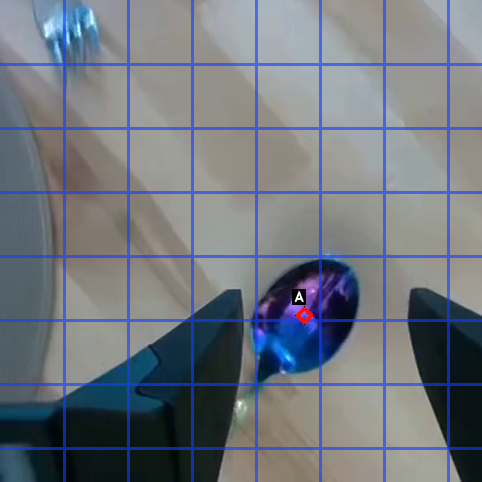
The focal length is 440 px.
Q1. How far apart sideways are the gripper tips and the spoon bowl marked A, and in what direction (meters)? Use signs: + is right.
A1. -0.006

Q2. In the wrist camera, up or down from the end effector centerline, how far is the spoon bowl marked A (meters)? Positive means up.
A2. -0.038

